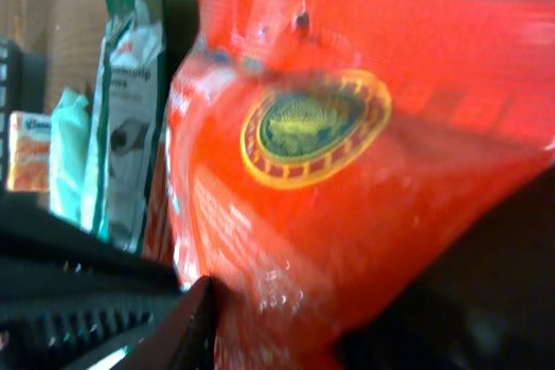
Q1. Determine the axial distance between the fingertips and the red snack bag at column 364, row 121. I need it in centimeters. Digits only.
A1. 1.0

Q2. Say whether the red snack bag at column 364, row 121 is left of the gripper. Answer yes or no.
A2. No.

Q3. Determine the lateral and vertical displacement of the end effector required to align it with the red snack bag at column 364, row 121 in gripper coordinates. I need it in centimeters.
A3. right: 2.3; up: 4.9

